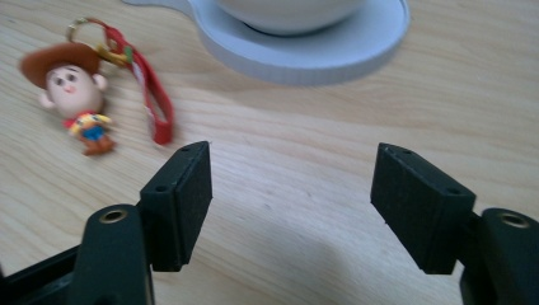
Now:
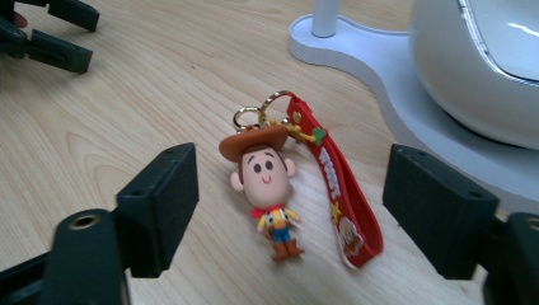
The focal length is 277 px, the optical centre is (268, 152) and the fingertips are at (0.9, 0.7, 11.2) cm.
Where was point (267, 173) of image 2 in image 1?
[70, 84]
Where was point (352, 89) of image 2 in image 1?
[174, 20]
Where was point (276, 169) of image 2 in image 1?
[81, 82]
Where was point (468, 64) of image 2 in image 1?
out of view
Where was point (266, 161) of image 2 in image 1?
[67, 75]
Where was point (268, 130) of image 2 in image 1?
[65, 47]
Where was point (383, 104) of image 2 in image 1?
[196, 25]
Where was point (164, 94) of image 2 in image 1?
out of view
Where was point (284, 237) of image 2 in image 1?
[95, 135]
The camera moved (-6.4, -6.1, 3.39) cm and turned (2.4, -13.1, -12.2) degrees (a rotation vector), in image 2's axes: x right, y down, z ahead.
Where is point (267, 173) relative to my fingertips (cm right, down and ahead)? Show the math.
Same point in image 1: (70, 84)
Lens distortion: small
With the camera's turn undone = (70, 84) rotated by (-2.4, 13.1, 12.2) degrees = (169, 74)
Disparity in y = 74 - 173 = -99 px
Pixels from centre = 74 - 152 = -78 px
Depth = (focal length * move down - pixels from centre * move ahead) / disparity = (277 * (-6.1) - (-78) * 3.39) / (-99) = (-1689.7 - (-264.42)) / (-99) = -1425.28 / (-99) = 14.4 cm
Right of the camera = (x - centre x) * depth / focal length = (267 - 268) * 14.4 / 277 = -0.1 cm
Down from the camera = (y - centre y) * depth / focal length = (173 - 152) * 14.4 / 277 = 1.1 cm
Offset = (right, down, depth) - fingertips = (-0.1, 1.1, 14.4) - (0.9, 0.7, 11.2) = (-1.0, 0.4, 3.2) cm
Between the fingers? no
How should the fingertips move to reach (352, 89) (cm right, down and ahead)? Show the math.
Same point in image 1: (174, 20)
Lens distortion: small
With the camera's turn undone = (174, 20) rotated by (-2.4, 13.1, 12.2) degrees = (268, 29)
Disparity in x = 268 - 352 = -84 px
Pixels from centre = 268 - 268 = 0 px
Depth = (focal length * move right - pixels from centre * move ahead) / disparity = (277 * (-6.4) - 0 * 3.39) / (-84) = (-1772.8 - 0) / (-84) = -1772.8 / (-84) = 21.1 cm
Right of the camera = (x - centre x) * depth / focal length = (352 - 268) * 21.1 / 277 = 6.4 cm
Down from the camera = (y - centre y) * depth / focal length = (89 - 152) * 21.1 / 277 = -4.8 cm
Offset = (right, down, depth) - fingertips = (6.4, -4.8, 21.1) - (0.9, 0.7, 11.2) = (5.5, -5.5, 9.9) cm
Between the fingers? no
